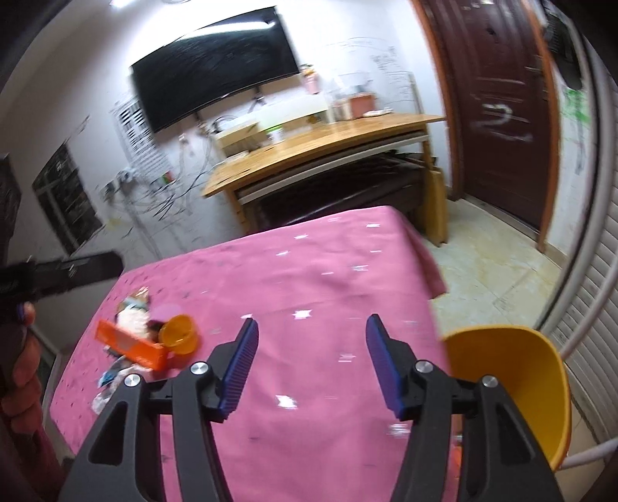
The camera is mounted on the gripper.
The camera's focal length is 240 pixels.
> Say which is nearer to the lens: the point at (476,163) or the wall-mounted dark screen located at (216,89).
The closer one is the wall-mounted dark screen located at (216,89).
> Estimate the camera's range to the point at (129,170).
Close to 1.107 metres.
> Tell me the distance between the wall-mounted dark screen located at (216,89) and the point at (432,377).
~1.534 metres
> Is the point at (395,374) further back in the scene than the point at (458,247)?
No
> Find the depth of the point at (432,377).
0.068 metres or so.
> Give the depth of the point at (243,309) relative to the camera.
Somewhere near 0.225 metres.
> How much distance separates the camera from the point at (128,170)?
Roughly 1.100 metres from the viewpoint.
